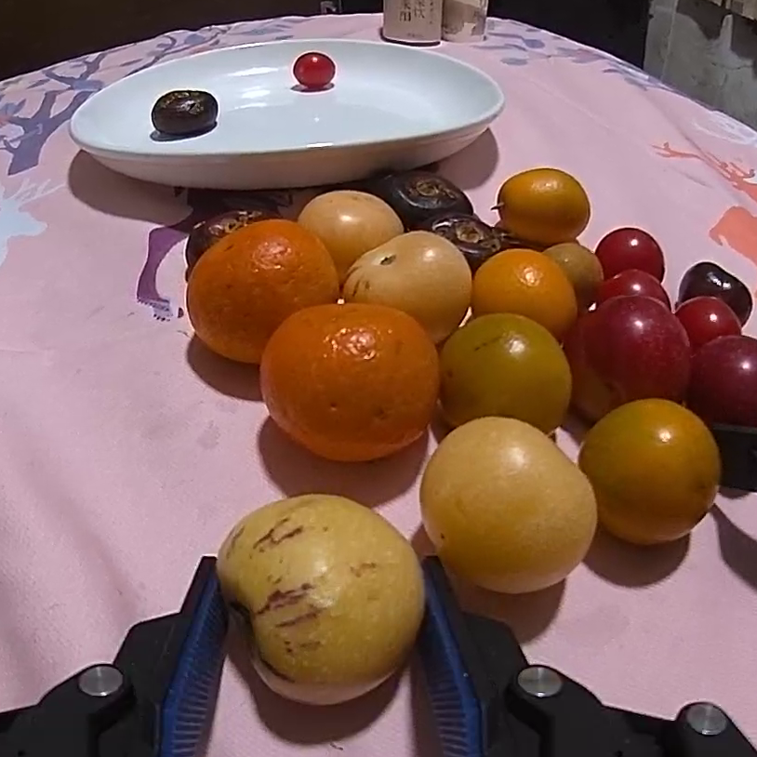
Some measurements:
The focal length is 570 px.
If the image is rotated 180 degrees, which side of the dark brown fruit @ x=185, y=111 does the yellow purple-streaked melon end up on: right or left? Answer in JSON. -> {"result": "left"}
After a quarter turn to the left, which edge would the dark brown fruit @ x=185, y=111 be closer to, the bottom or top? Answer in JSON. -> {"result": "bottom"}
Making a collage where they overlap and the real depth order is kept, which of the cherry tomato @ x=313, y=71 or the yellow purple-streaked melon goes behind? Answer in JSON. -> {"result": "the cherry tomato"}
